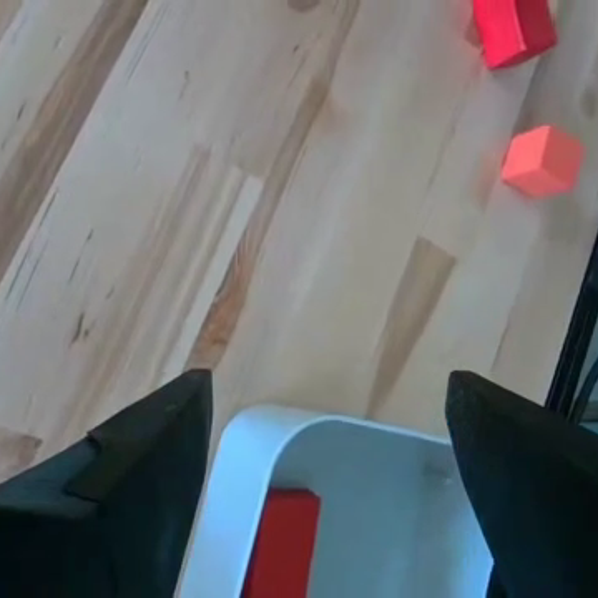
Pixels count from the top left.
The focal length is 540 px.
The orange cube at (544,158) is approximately 4.4 centimetres in width.
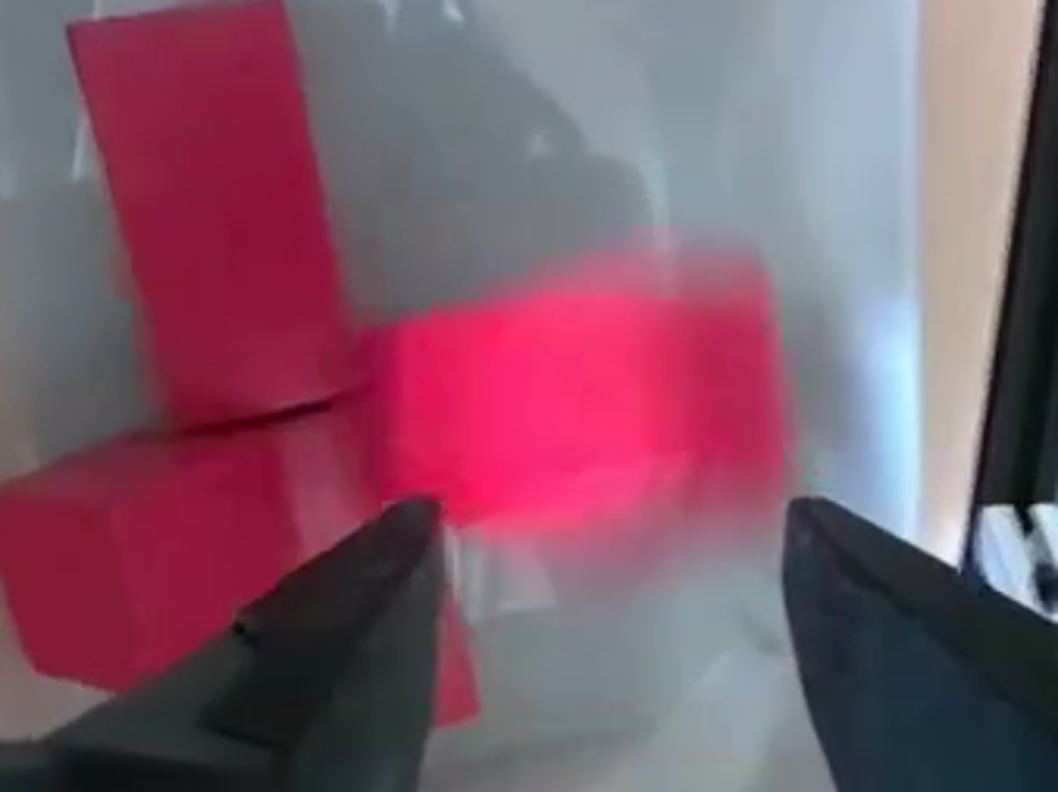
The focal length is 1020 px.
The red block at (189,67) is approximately 3.0 centimetres in width.
